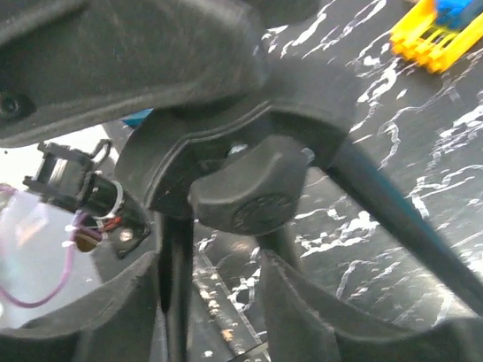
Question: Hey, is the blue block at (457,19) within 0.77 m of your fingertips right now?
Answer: yes

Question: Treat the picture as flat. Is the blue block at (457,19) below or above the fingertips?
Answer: above

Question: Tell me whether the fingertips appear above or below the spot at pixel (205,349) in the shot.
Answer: above

